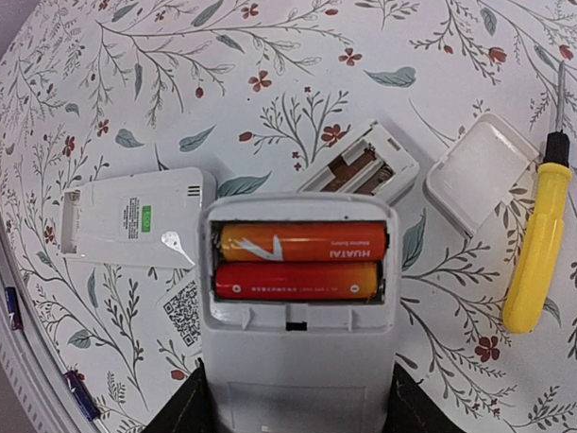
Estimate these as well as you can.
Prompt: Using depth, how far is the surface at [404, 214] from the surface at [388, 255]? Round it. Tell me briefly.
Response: 8 centimetres

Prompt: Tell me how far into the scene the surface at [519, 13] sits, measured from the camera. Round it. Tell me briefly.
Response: Somewhere near 14 centimetres.

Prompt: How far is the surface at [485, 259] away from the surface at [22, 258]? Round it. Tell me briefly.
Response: Just about 37 centimetres.

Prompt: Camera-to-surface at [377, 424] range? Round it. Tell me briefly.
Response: Depth: 8 centimetres.

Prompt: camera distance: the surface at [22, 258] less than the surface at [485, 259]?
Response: no

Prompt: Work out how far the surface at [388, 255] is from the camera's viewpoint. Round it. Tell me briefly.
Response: Somewhere near 8 centimetres.

